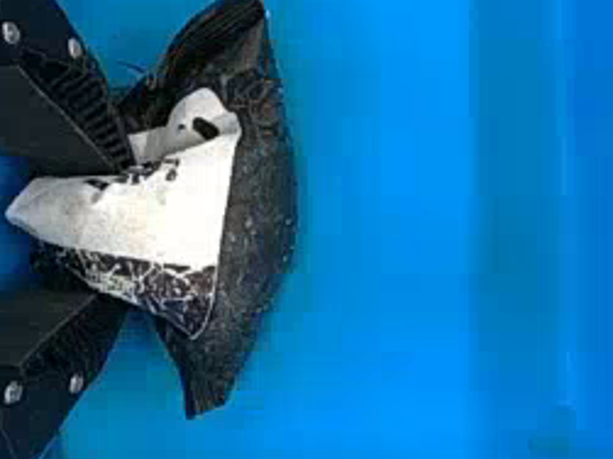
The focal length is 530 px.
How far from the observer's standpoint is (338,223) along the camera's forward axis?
0.595ft

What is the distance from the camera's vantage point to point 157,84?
14.7 centimetres

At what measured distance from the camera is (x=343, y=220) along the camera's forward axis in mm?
181

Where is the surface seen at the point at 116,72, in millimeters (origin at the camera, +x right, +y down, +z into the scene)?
(-65, -54, 181)

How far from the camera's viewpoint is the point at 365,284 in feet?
0.594

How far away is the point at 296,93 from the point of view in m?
0.182

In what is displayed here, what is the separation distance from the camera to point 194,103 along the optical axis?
143mm

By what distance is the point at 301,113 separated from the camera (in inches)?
7.16

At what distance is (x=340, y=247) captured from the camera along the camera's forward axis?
0.181 metres

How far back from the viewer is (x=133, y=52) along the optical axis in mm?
181
